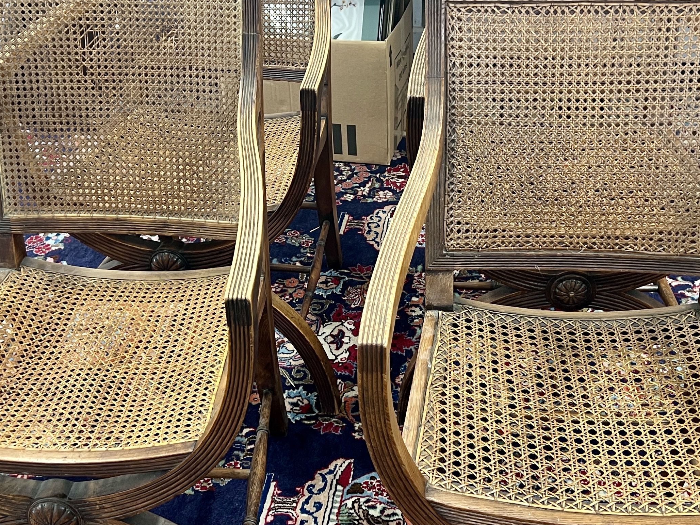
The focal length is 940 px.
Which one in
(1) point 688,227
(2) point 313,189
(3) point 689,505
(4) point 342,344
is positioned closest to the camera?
(3) point 689,505

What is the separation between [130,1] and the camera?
1.54 meters

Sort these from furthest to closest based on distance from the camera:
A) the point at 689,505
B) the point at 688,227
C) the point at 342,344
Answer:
the point at 342,344 > the point at 688,227 > the point at 689,505

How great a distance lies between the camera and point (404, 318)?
2.17 meters

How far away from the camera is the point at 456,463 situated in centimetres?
119

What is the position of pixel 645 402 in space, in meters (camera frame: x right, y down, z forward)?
(0.41, 0.19, 1.30)

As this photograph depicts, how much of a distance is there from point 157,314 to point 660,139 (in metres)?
0.83

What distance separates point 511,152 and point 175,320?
59cm

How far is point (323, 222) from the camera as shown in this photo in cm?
228

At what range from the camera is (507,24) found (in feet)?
4.62

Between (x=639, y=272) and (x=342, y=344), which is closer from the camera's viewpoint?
(x=639, y=272)

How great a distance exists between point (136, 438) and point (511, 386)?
527 millimetres

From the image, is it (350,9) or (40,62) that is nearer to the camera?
(40,62)

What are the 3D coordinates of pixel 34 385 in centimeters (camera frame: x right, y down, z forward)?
(-46, 18, 137)

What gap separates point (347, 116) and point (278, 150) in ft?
2.49

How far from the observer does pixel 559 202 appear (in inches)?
57.8

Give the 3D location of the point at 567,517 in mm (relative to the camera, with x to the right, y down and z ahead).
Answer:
(259, 303, 1104)

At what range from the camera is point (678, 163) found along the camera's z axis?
1.42 metres

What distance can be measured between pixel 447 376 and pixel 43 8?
2.85ft

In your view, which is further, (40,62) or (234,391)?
(40,62)

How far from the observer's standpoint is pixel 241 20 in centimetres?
152

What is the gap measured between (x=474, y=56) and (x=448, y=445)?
0.58m

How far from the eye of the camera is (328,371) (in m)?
1.86
